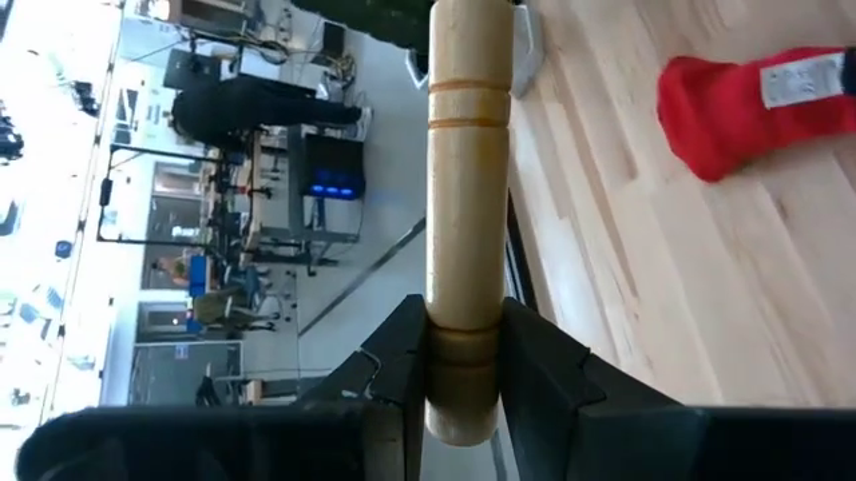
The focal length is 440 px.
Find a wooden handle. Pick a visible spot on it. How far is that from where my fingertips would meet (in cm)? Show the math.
Where the fingertips would meet: at (470, 320), depth: about 11.0 cm
Wooden handle: at (471, 22), depth: about 7.9 cm
Forward = object depth - fingertip depth = 7.9 - 11.0 = -3.1 cm
Right of the fingertips: about -0.3 cm
Down from the fingertips: about -6.0 cm
Straight-line distance = sqrt(forward^2 + right^2 + down^2) = sqrt((-3.1)^2 + (-0.3)^2 + (-6.0)^2) = 6.8 cm
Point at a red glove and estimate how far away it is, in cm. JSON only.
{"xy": [738, 111], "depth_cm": 29.9}
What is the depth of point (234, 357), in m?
4.114
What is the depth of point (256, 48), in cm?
436.1
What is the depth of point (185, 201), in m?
3.958
